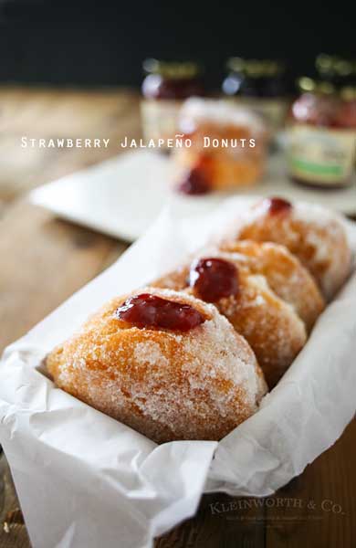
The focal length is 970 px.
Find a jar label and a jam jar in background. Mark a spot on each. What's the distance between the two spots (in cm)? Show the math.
Jar label: pixel (160, 118), depth ≈ 104.8 cm
Jam jar in background: pixel (167, 96), depth ≈ 103.7 cm
Offset in the image plane ≈ 2.3 cm
Depth offset = 104.8 - 103.7 = 1.1 cm
Distance = √(offset in the image plane² + depth offset²) = √(2.3² + 1.1²) = 2.5 cm
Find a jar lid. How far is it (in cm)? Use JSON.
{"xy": [172, 68], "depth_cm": 104.5}
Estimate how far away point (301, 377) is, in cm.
61.2
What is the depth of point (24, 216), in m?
0.891
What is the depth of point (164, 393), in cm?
59.0
